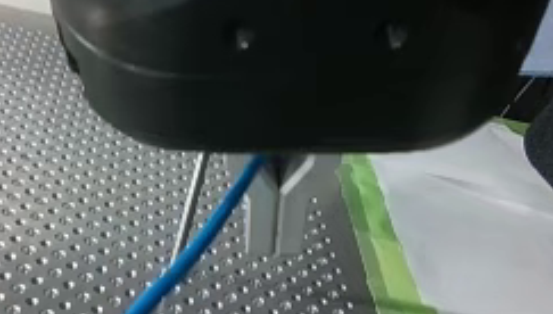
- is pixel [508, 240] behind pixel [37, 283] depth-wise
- yes
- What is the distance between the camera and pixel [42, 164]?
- 0.548 m
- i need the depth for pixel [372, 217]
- 0.628 m
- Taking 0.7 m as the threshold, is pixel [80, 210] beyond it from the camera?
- no
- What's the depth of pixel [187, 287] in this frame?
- 0.467 m
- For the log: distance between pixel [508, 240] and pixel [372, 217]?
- 0.145 m
